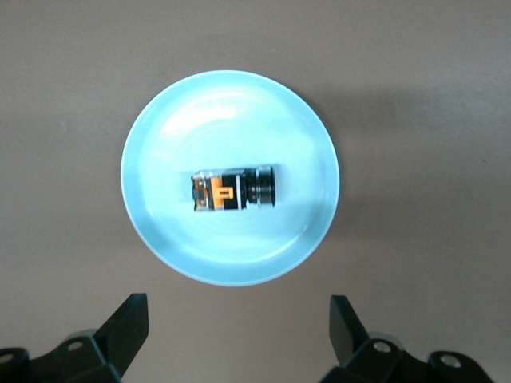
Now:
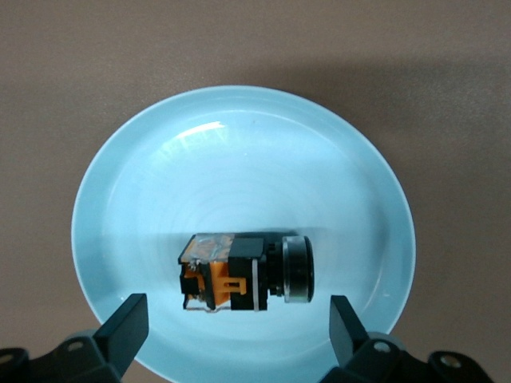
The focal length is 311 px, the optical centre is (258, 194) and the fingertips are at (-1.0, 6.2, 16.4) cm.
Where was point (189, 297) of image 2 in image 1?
[198, 202]
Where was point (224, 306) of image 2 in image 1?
[220, 207]
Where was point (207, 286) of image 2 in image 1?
[209, 195]
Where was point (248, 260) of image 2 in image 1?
[234, 175]
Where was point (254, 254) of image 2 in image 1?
[238, 172]
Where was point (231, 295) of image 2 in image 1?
[224, 200]
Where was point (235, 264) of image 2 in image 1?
[226, 178]
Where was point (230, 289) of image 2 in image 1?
[223, 196]
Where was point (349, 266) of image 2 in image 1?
[301, 189]
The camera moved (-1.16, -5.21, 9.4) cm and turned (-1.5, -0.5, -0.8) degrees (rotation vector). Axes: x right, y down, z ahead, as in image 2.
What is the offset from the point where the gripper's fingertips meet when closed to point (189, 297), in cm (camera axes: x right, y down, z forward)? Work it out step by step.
In image 1: (198, 202)
Lens distortion: small
Without the rotation = (198, 202) rotated by (1.5, 0.5, 0.8) degrees = (201, 193)
Parallax in y = 193 − 297 = -104 px
Pixels from centre = 193 − 194 = -1 px
Depth = (focal length × move down − pixels from centre × move ahead) ÷ parallax = (311 × (-5.21) − (-1) × 9.4) ÷ (-104) = (-1620.31 − (-9.4)) ÷ (-104) = -1610.91 ÷ (-104) = 15.5 cm
Right of the camera = (x − centre x) × depth ÷ focal length = (189 − 258) × 15.5 ÷ 311 = -3.4 cm
Down from the camera = (y − centre y) × depth ÷ focal length = (297 − 194) × 15.5 ÷ 311 = 5.1 cm
From the fingertips = (right, down, depth) − fingertips = (-3.4, 5.1, 15.5) − (-1.0, 6.2, 16.4) = (-2.4, -1.1, -0.9) cm
Between the fingers? maybe
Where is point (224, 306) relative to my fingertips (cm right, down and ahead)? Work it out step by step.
In image 1: (220, 207)
Lens distortion: small
Without the rotation = (220, 207) rotated by (1.5, 0.5, 0.8) degrees = (223, 198)
Parallax in y = 198 − 306 = -108 px
Pixels from centre = 198 − 194 = 4 px
Depth = (focal length × move down − pixels from centre × move ahead) ÷ parallax = (311 × (-5.21) − 4 × 9.4) ÷ (-108) = (-1620.31 − 37.6) ÷ (-108) = -1657.91 ÷ (-108) = 15.4 cm
Right of the camera = (x − centre x) × depth ÷ focal length = (224 − 258) × 15.4 ÷ 311 = -1.7 cm
Down from the camera = (y − centre y) × depth ÷ focal length = (306 − 194) × 15.4 ÷ 311 = 5.5 cm
From the fingertips = (right, down, depth) − fingertips = (-1.7, 5.5, 15.4) − (-1.0, 6.2, 16.4) = (-0.7, -0.7, -1.0) cm
Between the fingers? yes
